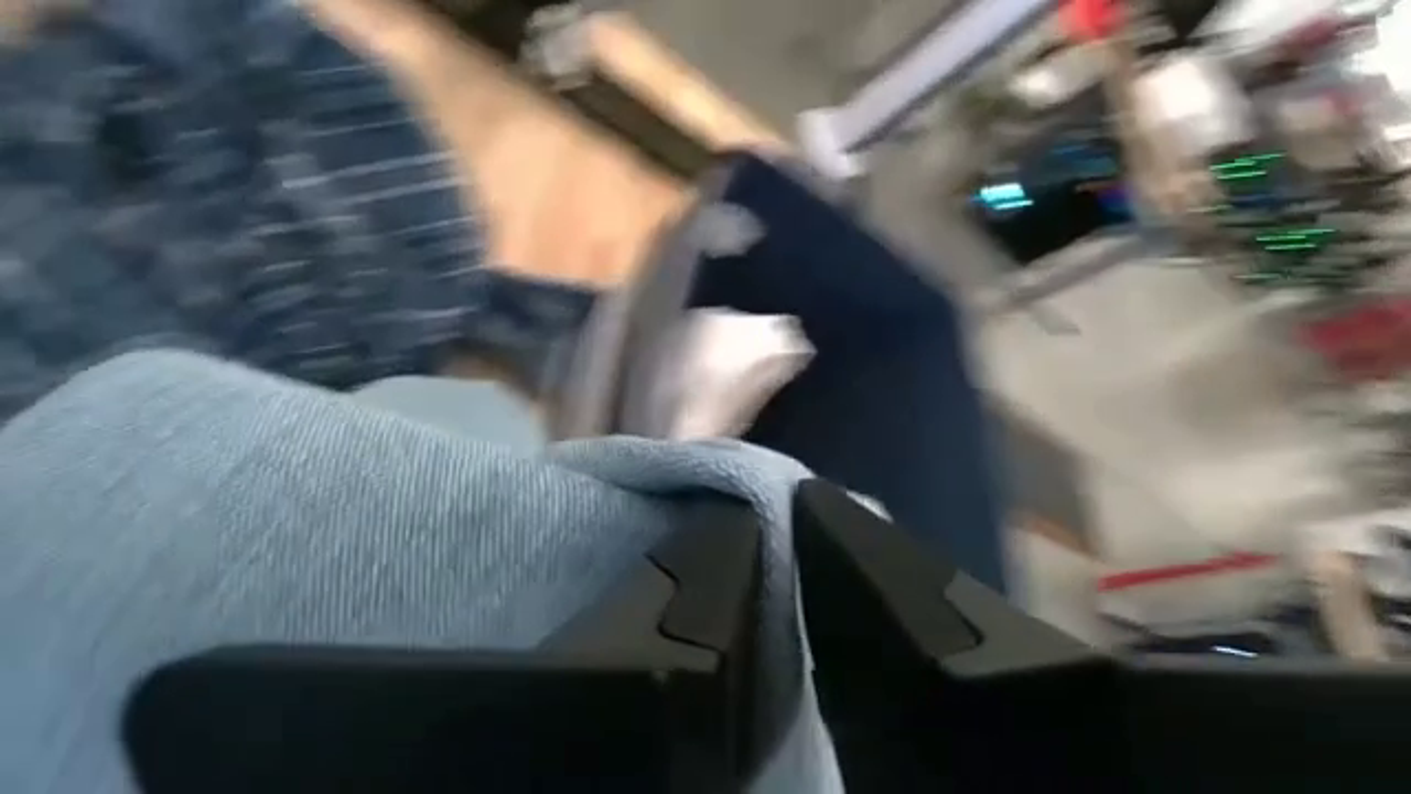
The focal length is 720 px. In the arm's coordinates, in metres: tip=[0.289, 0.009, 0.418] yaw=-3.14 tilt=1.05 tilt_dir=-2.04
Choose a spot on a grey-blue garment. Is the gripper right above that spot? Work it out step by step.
Grey-blue garment: at (739, 475)
Where the gripper would land: (251, 725)
Offset right in the image: about -0.014 m (as if seen from straight overhead; perspective puts the point's pixel right of the landing spot)
Offset up in the image: about 0.002 m
Image right, in the arm's axes = (cos(yaw), sin(yaw)) = (cos(-3.14), sin(-3.14)) = (-1.000, -0.002)
Image up, in the arm's axes = (-sin(yaw), cos(yaw)) = (0.002, -1.000)
Move = offset right * image right + offset up * image up = -0.014 * (-1.000, -0.002) + 0.002 * (0.002, -1.000) = (0.014, -0.002) m
Target = tip + move = (0.289, 0.009) + (0.014, -0.002) = (0.303, 0.007) m
Distance to move = sqrt(0.014^2 + (-0.002)^2) = 0.014 m
Lined up (within 0.02 m)? 0.014 < 0.02, so yes
